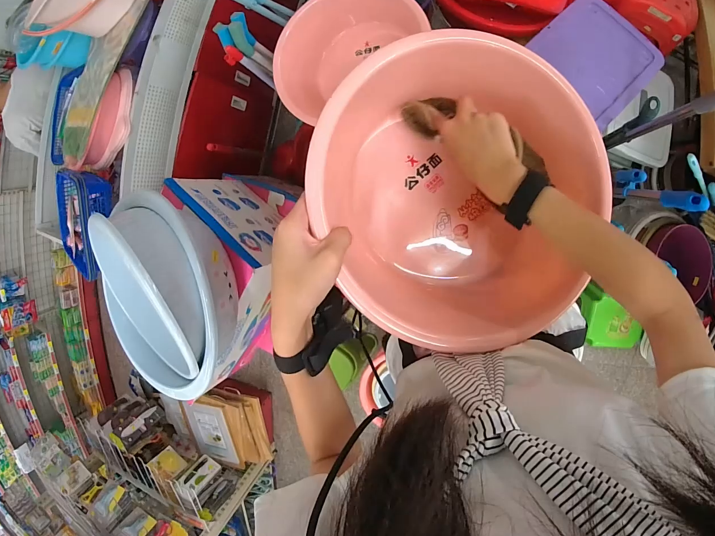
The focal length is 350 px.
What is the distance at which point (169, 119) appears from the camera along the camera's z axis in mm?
805

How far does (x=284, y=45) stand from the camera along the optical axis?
63.9cm

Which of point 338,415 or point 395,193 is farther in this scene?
point 395,193

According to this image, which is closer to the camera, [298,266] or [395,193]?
[298,266]

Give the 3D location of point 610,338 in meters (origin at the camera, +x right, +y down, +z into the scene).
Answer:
(0.953, 0.272, 1.045)

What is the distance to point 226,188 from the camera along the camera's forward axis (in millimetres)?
831

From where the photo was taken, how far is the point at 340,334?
1.084ft

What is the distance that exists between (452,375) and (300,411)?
161 millimetres

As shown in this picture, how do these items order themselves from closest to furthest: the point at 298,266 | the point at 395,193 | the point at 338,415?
the point at 298,266
the point at 338,415
the point at 395,193

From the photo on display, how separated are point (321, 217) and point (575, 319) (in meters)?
0.350

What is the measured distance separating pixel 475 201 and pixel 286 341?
31.2 centimetres

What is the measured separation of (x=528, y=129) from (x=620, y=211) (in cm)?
66.3

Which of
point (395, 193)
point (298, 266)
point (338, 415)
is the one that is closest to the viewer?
point (298, 266)

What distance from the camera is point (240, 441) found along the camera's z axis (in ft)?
4.682

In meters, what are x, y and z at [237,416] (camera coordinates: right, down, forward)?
(-0.560, 0.670, 1.413)

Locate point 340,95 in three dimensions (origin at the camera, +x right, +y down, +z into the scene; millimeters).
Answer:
(-19, -161, 295)

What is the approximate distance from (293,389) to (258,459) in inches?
58.35

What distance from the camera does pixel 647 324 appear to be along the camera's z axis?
0.760ft

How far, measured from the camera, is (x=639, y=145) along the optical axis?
70.2cm

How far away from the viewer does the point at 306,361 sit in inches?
12.35

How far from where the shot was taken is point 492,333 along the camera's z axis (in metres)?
0.353

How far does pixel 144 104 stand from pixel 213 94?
283 mm
